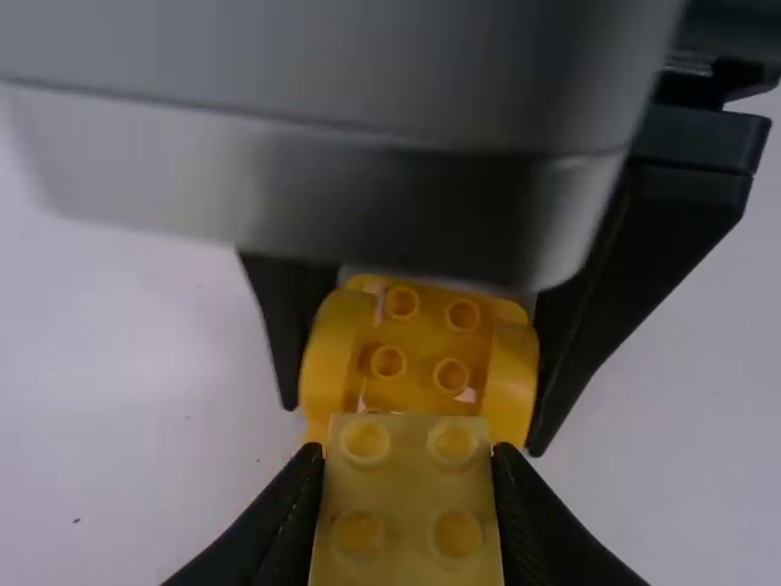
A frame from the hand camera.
Where is the slim yellow block near <408, 513> relative to my fingertips, in my own frame? Report lengths in cm. right: 0.1cm / down: 0.1cm / back: 0.9cm
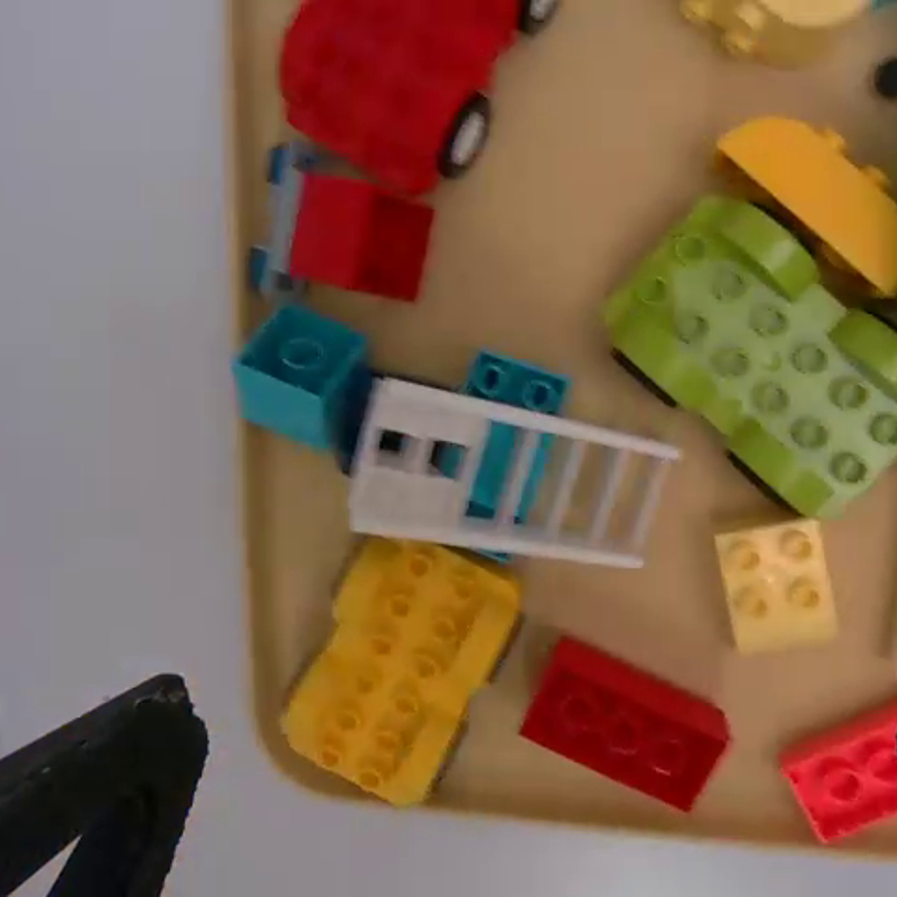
Where is the tan tray near <613, 103> relative to my fingertips, in my own frame? Report lengths in cm. right: 2.2cm / up: 7.1cm / forward: 19.0cm
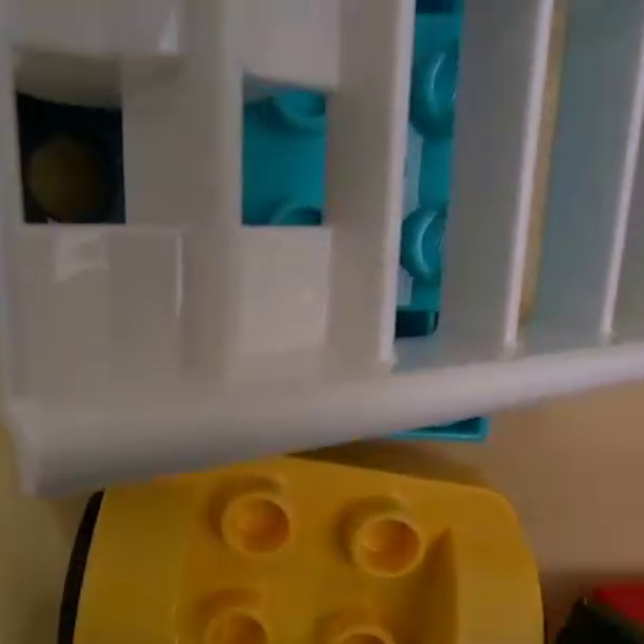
Where is the yellow block near <294, 620> relative to my fingertips, in my own frame? Report lengths in cm. right: 0.6cm / up: 0.9cm / back: 0.6cm
